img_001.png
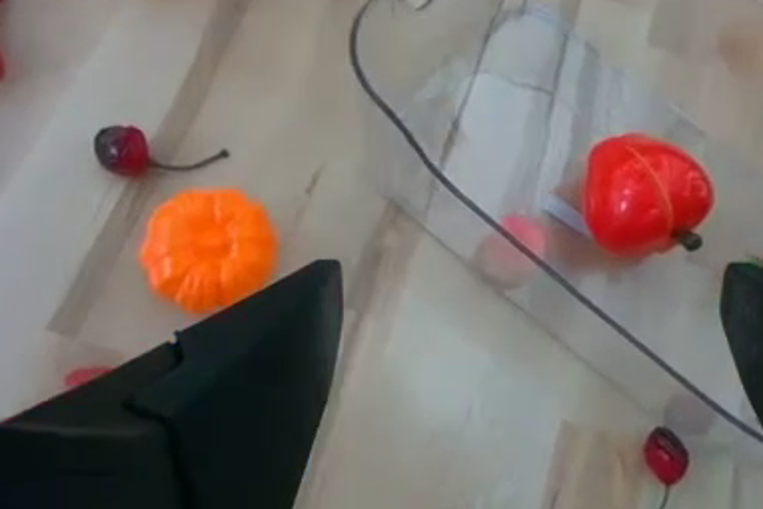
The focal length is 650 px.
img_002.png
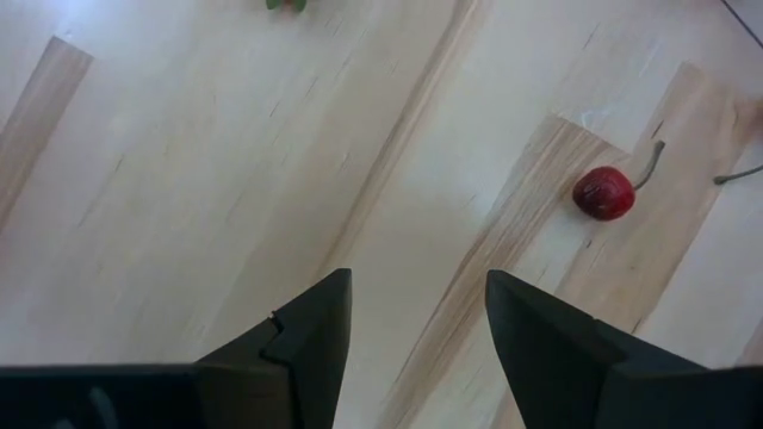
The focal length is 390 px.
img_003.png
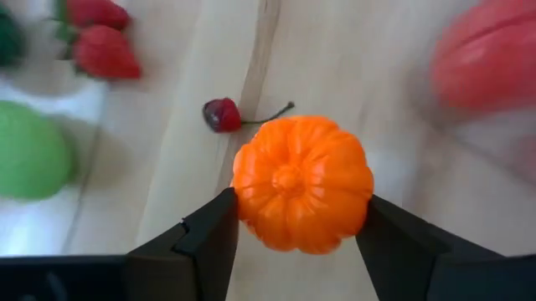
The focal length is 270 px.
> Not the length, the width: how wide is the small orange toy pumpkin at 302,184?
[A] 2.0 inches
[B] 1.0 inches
A
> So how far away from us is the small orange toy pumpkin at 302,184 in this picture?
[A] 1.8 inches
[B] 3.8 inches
B
